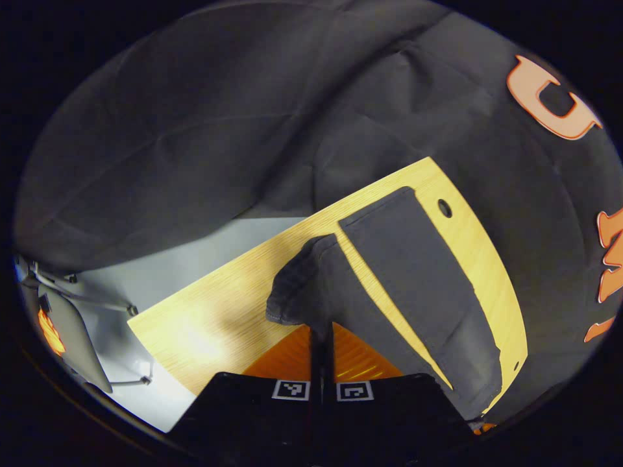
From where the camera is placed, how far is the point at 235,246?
35.04 inches

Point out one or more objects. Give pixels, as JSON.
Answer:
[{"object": "cuff", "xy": [297, 294]}]

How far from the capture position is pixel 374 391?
58 millimetres

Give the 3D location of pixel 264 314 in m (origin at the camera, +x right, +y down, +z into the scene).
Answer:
(-0.060, 0.115, 0.236)

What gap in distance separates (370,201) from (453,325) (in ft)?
1.074

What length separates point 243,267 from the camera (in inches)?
9.97

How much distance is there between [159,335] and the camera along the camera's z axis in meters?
0.179

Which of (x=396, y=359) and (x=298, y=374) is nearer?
(x=298, y=374)

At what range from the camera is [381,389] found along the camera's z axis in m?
0.058

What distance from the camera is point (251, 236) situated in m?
0.929

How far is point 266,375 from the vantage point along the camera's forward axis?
75mm

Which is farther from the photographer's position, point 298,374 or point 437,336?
point 437,336

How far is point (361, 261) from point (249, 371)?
25.3cm

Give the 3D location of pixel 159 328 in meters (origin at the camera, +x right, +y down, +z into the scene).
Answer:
(-0.194, 0.133, 0.183)

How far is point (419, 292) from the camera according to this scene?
12.21 inches

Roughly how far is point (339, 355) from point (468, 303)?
411 mm

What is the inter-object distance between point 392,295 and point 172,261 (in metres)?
0.902

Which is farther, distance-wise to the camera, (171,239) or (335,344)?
(171,239)
